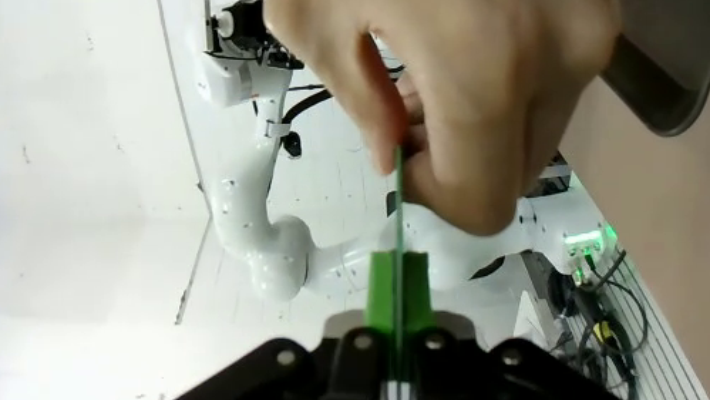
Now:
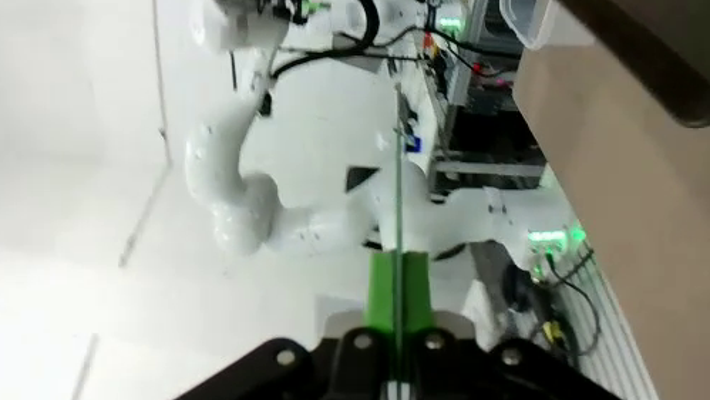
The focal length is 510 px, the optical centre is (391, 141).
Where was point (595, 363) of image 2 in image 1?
[648, 358]
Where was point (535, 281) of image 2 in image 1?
[578, 284]
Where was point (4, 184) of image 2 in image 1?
[51, 258]
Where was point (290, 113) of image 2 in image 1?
[322, 150]
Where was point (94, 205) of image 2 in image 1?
[142, 267]
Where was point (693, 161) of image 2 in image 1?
[704, 144]
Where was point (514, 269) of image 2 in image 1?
[557, 275]
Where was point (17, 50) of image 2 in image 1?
[44, 127]
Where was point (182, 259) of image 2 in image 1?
[236, 309]
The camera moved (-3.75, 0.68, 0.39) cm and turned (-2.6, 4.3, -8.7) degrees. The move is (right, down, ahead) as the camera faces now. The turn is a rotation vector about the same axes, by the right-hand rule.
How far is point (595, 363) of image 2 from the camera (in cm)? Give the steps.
In image 1: (648, 358)
Lens distortion: too large to triangulate
Depth by eye ≈ 83.0 cm
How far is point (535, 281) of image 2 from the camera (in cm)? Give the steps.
In image 1: (578, 284)
Lens distortion: too large to triangulate
Depth by eye ≈ 99.8 cm
